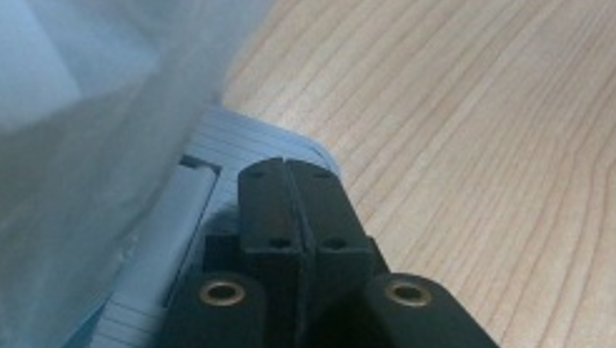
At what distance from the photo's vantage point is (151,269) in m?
0.095

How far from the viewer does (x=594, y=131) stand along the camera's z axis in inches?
6.36

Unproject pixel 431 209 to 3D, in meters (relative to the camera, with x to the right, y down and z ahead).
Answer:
(0.030, 0.009, 0.140)

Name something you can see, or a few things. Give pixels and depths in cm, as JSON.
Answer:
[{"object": "pale ribbed pedal", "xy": [179, 229], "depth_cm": 10.3}]

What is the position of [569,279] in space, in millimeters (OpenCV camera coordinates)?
(59, 24, 133)

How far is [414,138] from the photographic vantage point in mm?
153

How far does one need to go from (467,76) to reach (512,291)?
0.069 m

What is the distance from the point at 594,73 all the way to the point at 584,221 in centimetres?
5.5

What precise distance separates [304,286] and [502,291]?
0.068 m

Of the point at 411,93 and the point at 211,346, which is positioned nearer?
the point at 211,346

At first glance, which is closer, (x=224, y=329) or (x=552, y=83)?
(x=224, y=329)

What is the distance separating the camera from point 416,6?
187 mm

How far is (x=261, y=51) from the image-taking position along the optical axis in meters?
0.168

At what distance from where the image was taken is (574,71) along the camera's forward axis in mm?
175

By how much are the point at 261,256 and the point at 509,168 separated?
0.312ft

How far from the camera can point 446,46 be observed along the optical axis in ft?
0.580

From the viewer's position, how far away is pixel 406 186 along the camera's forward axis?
5.65 inches

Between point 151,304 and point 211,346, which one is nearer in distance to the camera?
point 211,346
